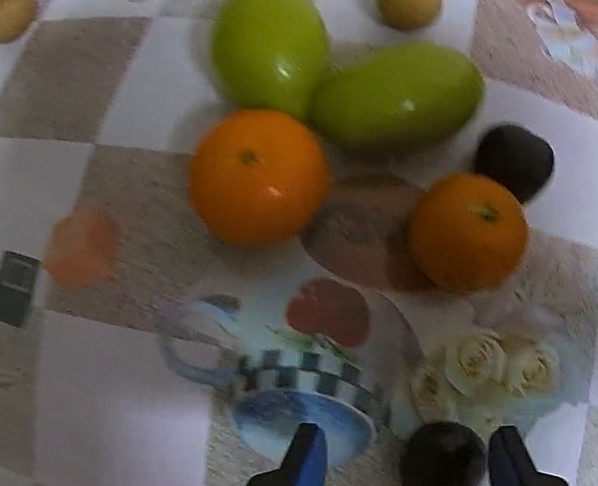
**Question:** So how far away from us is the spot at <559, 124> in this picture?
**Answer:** about 15.9 cm

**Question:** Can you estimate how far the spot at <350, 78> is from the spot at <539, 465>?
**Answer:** about 14.5 cm

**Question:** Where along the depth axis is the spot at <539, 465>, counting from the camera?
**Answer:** about 12.7 cm

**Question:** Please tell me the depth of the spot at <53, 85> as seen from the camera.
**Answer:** about 16.3 cm

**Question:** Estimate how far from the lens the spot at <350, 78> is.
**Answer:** about 13.0 cm

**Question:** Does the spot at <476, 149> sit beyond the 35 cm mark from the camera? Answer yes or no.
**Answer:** no

